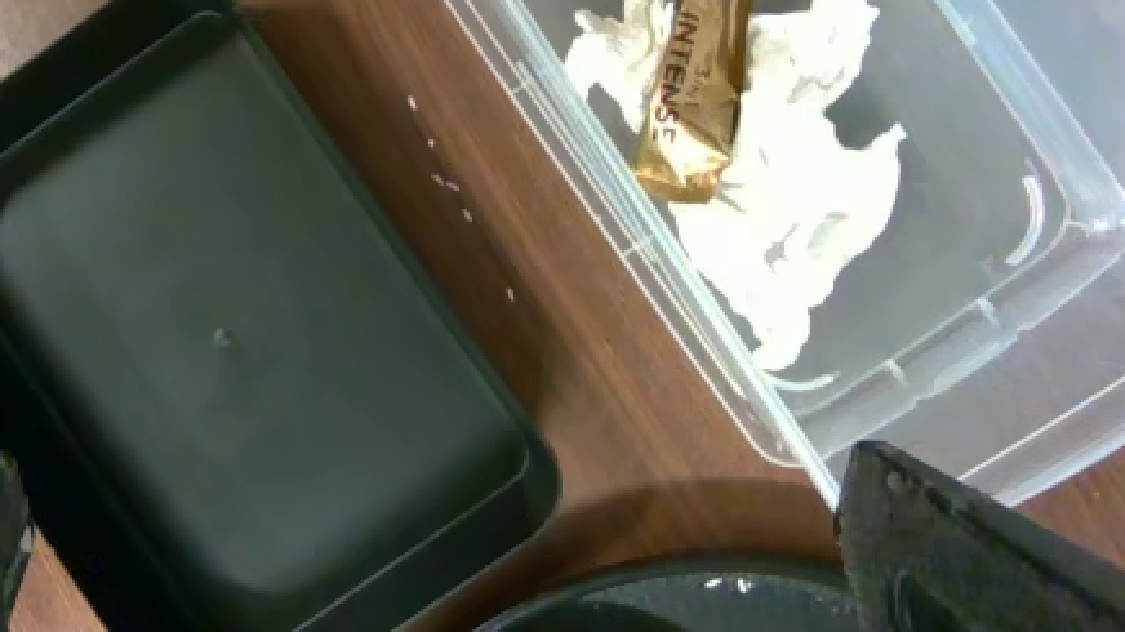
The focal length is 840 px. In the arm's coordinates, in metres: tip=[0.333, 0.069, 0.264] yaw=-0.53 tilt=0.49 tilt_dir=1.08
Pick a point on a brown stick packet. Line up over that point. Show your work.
Brown stick packet: pixel (682, 156)
Going straight down, the gripper lands at: (449, 295)
Gap right in the image ≈ 0.093 m
Gap up in the image ≈ 0.059 m
Image right, in the arm's axes = (cos(yaw), sin(yaw)) = (cos(-0.53), sin(-0.53)) = (0.863, -0.506)
Image up, in the arm's axes = (-sin(yaw), cos(yaw)) = (0.506, 0.863)
Move = gap right × image right + gap up × image up = 0.093 × (0.863, -0.506) + 0.059 × (0.506, 0.863) = (0.110, 0.004) m
Target = tip + move = (0.333, 0.069) + (0.110, 0.004) = (0.443, 0.073) m
Distance to move = √(0.110² + 0.004²) = 0.110 m
Lined up before the move (within 0.02 m)? 0.110 ≥ 0.02, so no
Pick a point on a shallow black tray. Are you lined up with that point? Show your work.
Shallow black tray: pixel (176, 321)
Going straight down, the gripper lands at: (449, 295)
Gap right in the image ≈ -0.121 m
Gap up in the image ≈ -0.014 m
Image right, in the arm's axes = (cos(yaw), sin(yaw)) = (cos(-0.53), sin(-0.53)) = (0.863, -0.506)
Image up, in the arm's axes = (-sin(yaw), cos(yaw)) = (0.506, 0.863)
Move = gap right × image right + gap up × image up = -0.121 × (0.863, -0.506) + (-0.014) × (0.506, 0.863) = (-0.112, 0.049) m
Target = tip + move = (0.333, 0.069) + (-0.112, 0.049) = (0.221, 0.118) m
Distance to move = √((-0.112)² + 0.049²) = 0.122 m
Lined up (within 0.02 m)? 0.122 ≥ 0.02, so no
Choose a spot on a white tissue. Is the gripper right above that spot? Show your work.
White tissue: pixel (796, 215)
Going straight down, the gripper lands at: (449, 295)
Gap right in the image ≈ 0.141 m
Gap up in the image ≈ 0.036 m
Image right, in the arm's axes = (cos(yaw), sin(yaw)) = (cos(-0.53), sin(-0.53)) = (0.863, -0.506)
Image up, in the arm's axes = (-sin(yaw), cos(yaw)) = (0.506, 0.863)
Move = gap right × image right + gap up × image up = 0.141 × (0.863, -0.506) + 0.036 × (0.506, 0.863) = (0.140, -0.040) m
Target = tip + move = (0.333, 0.069) + (0.140, -0.040) = (0.473, 0.029) m
Distance to move = √(0.140² + (-0.040)²) = 0.146 m
Lined up (within 0.02 m)? 0.146 ≥ 0.02, so no
